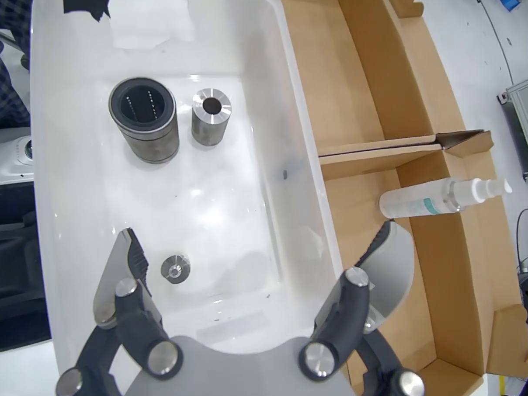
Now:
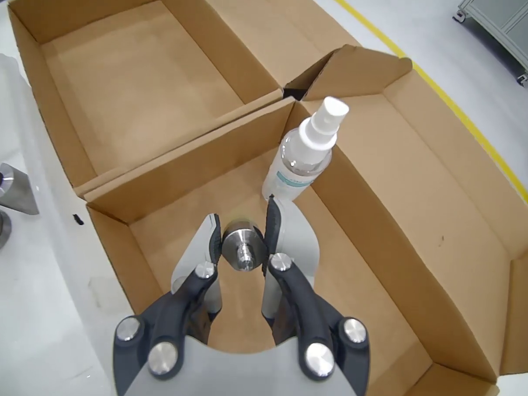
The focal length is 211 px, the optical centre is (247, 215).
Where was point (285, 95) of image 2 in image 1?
[435, 141]
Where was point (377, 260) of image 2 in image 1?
[434, 279]
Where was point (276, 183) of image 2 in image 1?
[413, 203]
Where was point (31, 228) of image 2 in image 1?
[199, 156]
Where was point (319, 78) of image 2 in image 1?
[465, 142]
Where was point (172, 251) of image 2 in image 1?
hidden
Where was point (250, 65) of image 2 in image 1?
[413, 103]
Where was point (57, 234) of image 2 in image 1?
[323, 190]
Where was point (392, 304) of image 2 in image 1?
[427, 311]
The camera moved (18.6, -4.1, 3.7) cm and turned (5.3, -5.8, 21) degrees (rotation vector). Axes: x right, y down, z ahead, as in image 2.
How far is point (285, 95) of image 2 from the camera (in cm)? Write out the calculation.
Same point in image 1: (435, 141)
Lens distortion: too large to triangulate
Estimated depth ≈ 20.9 cm
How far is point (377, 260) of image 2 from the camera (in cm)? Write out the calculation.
Same point in image 1: (434, 279)
Lens distortion: too large to triangulate
Estimated depth ≈ 21.8 cm
